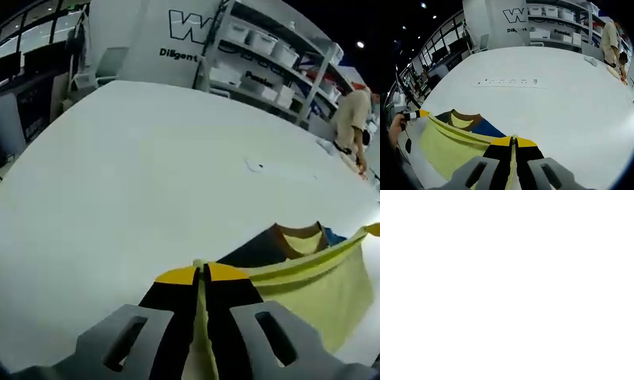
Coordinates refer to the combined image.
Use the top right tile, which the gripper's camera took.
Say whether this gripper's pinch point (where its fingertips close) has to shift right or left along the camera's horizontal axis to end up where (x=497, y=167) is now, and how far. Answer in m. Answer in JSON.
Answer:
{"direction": "left", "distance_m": 0.022}

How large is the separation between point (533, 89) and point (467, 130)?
228 millimetres

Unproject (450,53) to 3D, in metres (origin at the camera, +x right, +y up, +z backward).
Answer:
(-2.543, 1.914, -2.379)

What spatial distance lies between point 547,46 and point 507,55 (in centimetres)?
147.5

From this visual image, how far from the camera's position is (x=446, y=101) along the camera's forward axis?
0.955ft

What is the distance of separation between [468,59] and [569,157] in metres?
0.937

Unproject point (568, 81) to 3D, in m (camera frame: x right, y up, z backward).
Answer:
(0.223, 0.068, -0.267)

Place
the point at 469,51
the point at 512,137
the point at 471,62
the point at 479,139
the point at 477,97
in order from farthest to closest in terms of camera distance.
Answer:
the point at 469,51 > the point at 471,62 > the point at 477,97 > the point at 479,139 > the point at 512,137

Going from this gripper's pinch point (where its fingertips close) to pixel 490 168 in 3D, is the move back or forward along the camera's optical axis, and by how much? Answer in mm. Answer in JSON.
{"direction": "back", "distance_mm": 83}

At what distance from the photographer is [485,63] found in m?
0.484

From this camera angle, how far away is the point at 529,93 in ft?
0.826

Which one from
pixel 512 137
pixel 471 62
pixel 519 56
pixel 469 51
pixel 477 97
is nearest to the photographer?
pixel 512 137

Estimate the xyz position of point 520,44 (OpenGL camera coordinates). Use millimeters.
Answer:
(241, 1530, -1967)

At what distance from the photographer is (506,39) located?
189.7 centimetres

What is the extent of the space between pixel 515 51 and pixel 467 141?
642 millimetres

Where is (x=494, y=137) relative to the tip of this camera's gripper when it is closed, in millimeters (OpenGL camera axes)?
(-48, -27, -38)

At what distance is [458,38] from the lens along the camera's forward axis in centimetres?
213.8

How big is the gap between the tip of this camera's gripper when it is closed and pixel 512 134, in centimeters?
5.3

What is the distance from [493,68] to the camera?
40.9cm

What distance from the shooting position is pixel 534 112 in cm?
20.5

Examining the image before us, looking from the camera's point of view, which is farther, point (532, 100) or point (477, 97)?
point (477, 97)

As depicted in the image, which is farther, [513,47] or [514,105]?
[513,47]

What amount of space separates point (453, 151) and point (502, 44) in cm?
253.6

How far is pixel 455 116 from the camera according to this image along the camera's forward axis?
22.3 centimetres

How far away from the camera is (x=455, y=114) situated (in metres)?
0.229

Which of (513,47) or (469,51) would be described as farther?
(469,51)
